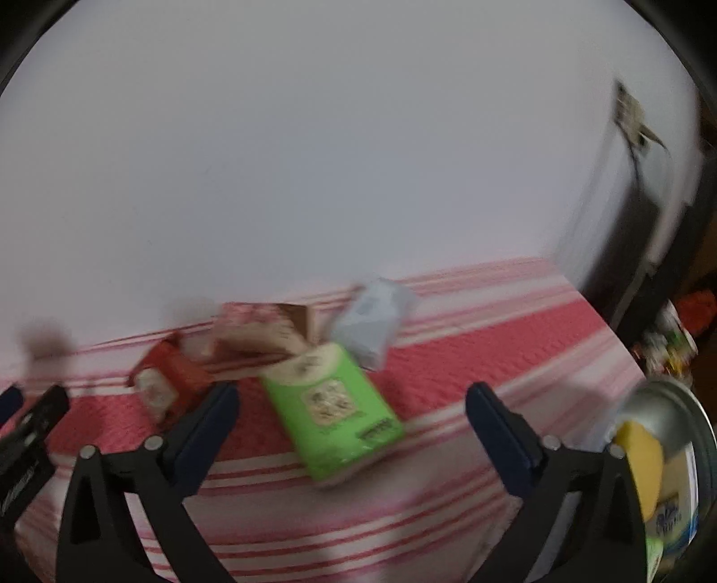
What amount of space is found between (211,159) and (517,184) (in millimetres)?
232

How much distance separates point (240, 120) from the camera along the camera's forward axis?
0.11 meters

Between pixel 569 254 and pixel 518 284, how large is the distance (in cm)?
21.7

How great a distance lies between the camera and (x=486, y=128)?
5.81 inches

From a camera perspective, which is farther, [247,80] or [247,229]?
[247,229]

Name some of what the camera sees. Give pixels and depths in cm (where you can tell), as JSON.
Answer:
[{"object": "yellow sponge", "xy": [641, 462]}, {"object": "red packet", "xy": [165, 376], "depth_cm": 12.4}, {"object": "wall socket", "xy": [632, 112]}, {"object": "pink-brown packet", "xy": [261, 331], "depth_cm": 14.8}, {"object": "green tissue pack", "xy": [330, 403]}, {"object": "metal bowl", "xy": [663, 393]}]

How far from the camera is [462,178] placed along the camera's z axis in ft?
0.56

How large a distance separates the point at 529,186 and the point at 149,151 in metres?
0.29

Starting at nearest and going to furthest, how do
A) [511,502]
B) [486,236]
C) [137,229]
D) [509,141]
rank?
[511,502], [137,229], [509,141], [486,236]

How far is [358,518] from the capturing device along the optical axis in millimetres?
88

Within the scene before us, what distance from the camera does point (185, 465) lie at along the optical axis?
0.204 feet

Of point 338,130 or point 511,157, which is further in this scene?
point 511,157

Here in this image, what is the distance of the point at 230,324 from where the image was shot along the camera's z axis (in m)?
0.15

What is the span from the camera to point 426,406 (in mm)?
127

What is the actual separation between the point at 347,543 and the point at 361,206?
0.585 feet

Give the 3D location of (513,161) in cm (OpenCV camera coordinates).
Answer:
(13.4, -11.7, 17.3)

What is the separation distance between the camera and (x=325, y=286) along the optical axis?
0.647 feet

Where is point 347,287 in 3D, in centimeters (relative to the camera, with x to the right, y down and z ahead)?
(-0.2, -1.3, 20.3)
